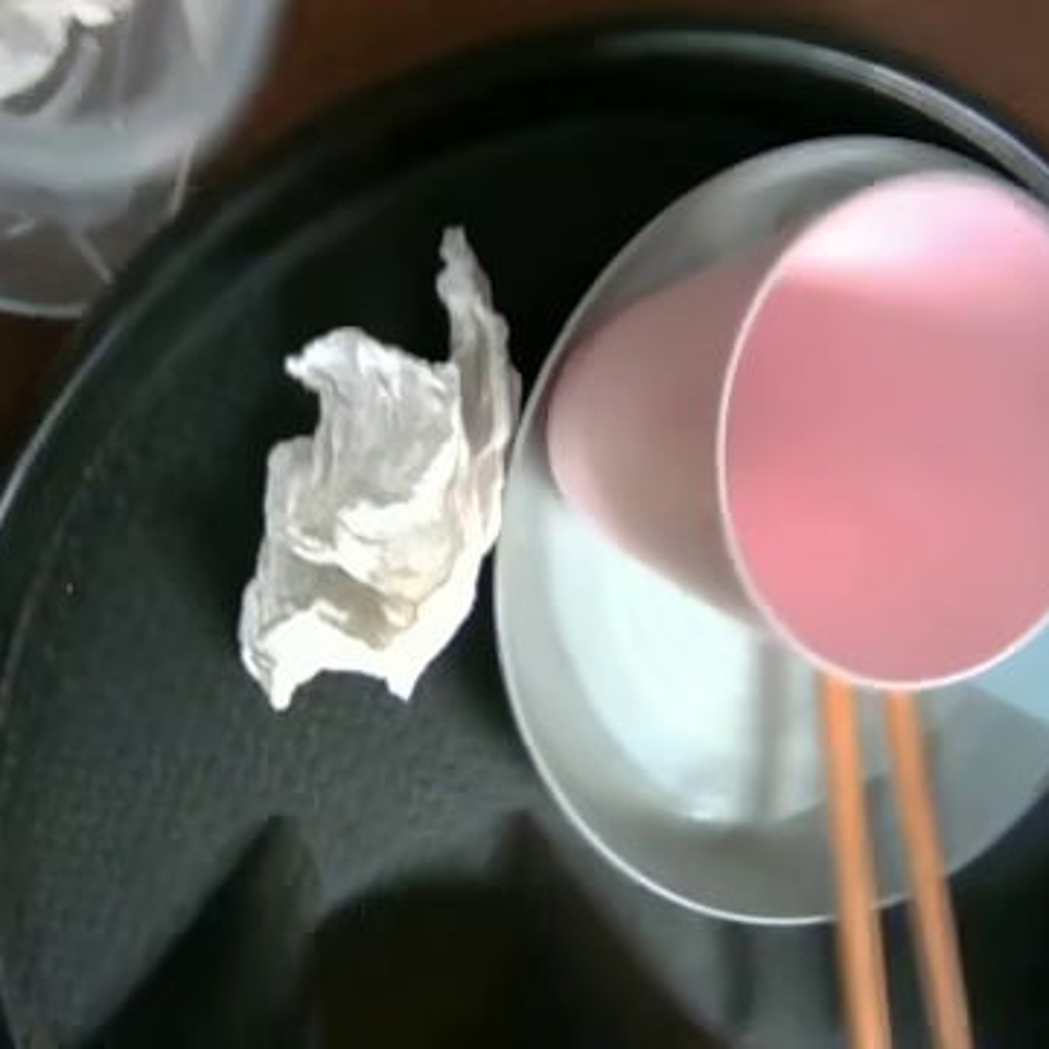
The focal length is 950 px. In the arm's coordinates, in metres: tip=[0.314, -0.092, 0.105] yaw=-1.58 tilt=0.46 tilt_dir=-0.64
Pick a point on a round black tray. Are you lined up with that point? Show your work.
Round black tray: pixel (106, 761)
Spot straight below the gripper: (269, 656)
Offset right in the picture ~ -0.032 m
Offset up in the picture ~ -0.026 m
Picture right, in the arm's axes = (cos(yaw), sin(yaw)) = (cos(-1.58), sin(-1.58)) = (-0.009, -1.000)
Picture up, in the arm's axes = (-sin(yaw), cos(yaw)) = (1.000, -0.009)
Move = offset right * picture right + offset up * picture up = -0.032 * (-0.009, -1.000) + (-0.026) * (1.000, -0.009) = (-0.026, 0.032) m
Goal = tip + move = (0.314, -0.092) + (-0.026, 0.032) = (0.288, -0.060) m
Distance to move = sqrt((-0.026)**2 + 0.032**2) = 0.041 m
Lined up (within 0.02 m)? 0.041 >= 0.02, so no
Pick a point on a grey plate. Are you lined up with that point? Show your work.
Grey plate: pixel (662, 700)
Spot straight below the gripper: (269, 656)
Offset right in the picture ~ 0.101 m
Offset up in the picture ~ -0.021 m
Picture right, in the arm's axes = (cos(yaw), sin(yaw)) = (cos(-1.58), sin(-1.58)) = (-0.009, -1.000)
Picture up, in the arm's axes = (-sin(yaw), cos(yaw)) = (1.000, -0.009)
Move = offset right * picture right + offset up * picture up = 0.101 * (-0.009, -1.000) + (-0.021) * (1.000, -0.009) = (-0.022, -0.101) m
Goal = tip + move = (0.314, -0.092) + (-0.022, -0.101) = (0.292, -0.193) m
Distance to move = sqrt((-0.022)**2 + (-0.101)**2) = 0.103 m
Lined up (within 0.02 m)? 0.103 >= 0.02, so no
